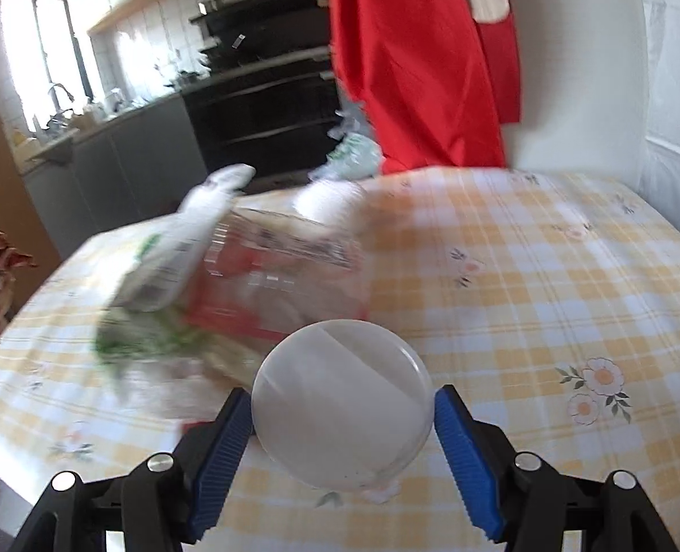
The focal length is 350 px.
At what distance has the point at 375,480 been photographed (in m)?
0.101

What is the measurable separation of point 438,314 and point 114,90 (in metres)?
2.886

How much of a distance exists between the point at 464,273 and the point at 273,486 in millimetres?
267

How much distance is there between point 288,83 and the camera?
1745mm

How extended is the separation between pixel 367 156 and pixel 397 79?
69.4 centimetres

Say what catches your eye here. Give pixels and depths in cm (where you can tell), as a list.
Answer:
- clear box [229,283]
- clear plastic cup [340,403]
- table [573,311]: 27.4 cm

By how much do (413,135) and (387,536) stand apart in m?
0.554

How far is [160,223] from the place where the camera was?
0.668 metres

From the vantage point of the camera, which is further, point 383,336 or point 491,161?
point 491,161

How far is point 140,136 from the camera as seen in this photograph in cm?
183.1

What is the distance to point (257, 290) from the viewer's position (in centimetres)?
25.3

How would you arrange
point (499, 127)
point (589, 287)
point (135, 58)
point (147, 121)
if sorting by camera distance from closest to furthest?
point (589, 287)
point (499, 127)
point (147, 121)
point (135, 58)

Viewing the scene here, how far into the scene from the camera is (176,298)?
0.748 ft

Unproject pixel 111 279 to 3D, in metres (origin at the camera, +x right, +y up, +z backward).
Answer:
(-0.384, 0.002, -0.506)

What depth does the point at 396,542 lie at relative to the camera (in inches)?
6.25

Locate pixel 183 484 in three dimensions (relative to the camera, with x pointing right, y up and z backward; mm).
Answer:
(-35, -46, -63)

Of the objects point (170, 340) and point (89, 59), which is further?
point (89, 59)

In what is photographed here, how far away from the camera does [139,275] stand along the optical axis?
246 millimetres
